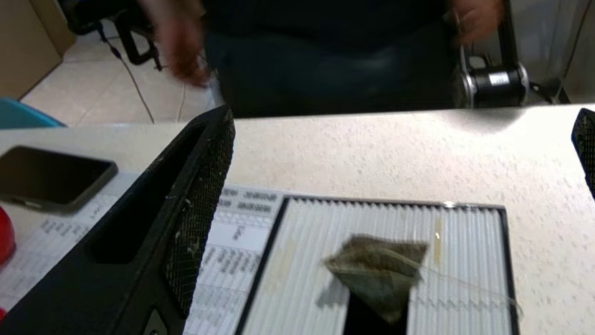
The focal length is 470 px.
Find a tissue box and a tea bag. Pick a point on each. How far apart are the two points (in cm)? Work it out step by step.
Tissue box: at (465, 327), depth ≈ 21.8 cm
Tea bag: at (381, 272), depth ≈ 23.1 cm
Offset in the image plane ≈ 4.5 cm
Depth offset = 23.1 - 21.8 = 1.3 cm
Straight-line distance = sqrt(offset in the image plane^2 + depth offset^2) = sqrt(4.5^2 + 1.3^2) = 4.7 cm
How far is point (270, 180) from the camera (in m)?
0.53
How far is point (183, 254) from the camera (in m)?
0.09
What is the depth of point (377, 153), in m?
0.55
